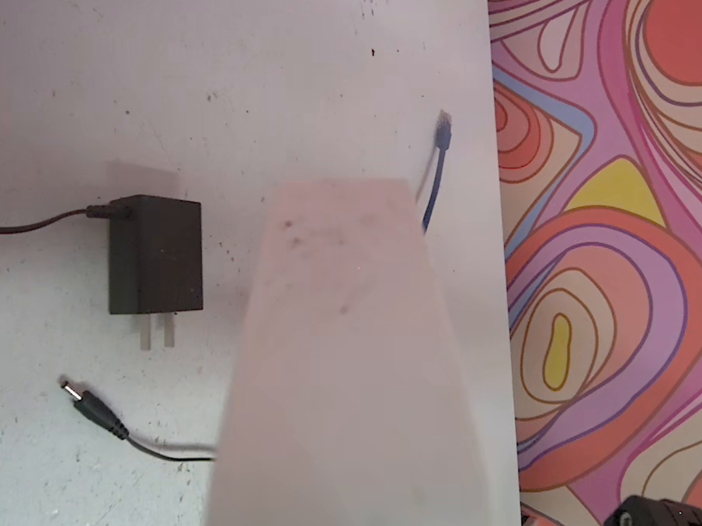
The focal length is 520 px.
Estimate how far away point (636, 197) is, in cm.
64.8
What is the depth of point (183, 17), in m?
0.28
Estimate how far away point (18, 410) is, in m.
0.20
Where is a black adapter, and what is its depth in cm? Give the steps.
Location: (157, 224)
Opposite edges: (109, 254), (201, 254)
Apparent size = 201 - 109 = 92 px
True size ~ 4.0 cm
Distance = focal length * true size / apparent size = 520 * 4.0 / 92 = 22.6 cm
